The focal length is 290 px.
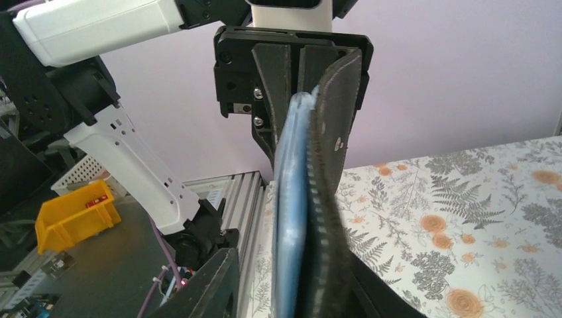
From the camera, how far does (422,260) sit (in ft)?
1.486

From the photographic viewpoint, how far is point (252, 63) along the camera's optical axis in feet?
0.564

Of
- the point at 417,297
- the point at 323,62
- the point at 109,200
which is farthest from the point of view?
the point at 109,200

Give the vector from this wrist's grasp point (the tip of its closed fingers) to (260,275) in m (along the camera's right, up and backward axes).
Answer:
(-0.040, -0.169, -0.410)

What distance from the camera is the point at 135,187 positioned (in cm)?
39.4

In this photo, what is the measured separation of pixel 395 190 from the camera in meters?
0.596

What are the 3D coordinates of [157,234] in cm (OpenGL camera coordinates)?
(-19.7, -11.5, -44.6)

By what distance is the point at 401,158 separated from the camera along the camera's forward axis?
72.1 centimetres

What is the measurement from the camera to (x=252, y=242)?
0.563 metres

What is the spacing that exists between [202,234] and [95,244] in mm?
424

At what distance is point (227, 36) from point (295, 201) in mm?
135

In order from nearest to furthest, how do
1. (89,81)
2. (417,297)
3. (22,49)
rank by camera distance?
(22,49), (89,81), (417,297)

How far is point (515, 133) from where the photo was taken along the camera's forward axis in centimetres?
65.8

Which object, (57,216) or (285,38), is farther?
(57,216)

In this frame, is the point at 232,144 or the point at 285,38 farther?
the point at 232,144

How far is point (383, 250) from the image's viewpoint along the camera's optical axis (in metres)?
0.485

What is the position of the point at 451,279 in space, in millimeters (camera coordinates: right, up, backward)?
(251, -174, -417)

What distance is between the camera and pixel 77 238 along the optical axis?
27.05 inches

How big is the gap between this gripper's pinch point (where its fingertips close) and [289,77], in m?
0.098

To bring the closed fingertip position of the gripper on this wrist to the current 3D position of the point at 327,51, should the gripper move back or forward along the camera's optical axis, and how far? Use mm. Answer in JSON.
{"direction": "forward", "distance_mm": 66}

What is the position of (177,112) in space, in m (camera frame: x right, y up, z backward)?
(-0.258, 0.121, -0.703)

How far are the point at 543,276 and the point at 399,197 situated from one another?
0.239 meters

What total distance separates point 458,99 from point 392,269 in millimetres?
415

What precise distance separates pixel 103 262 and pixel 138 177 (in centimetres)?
37.8

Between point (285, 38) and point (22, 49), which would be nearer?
point (285, 38)

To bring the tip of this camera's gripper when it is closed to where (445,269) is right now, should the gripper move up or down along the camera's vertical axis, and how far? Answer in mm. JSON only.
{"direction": "down", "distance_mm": 131}

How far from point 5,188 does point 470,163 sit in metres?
2.366
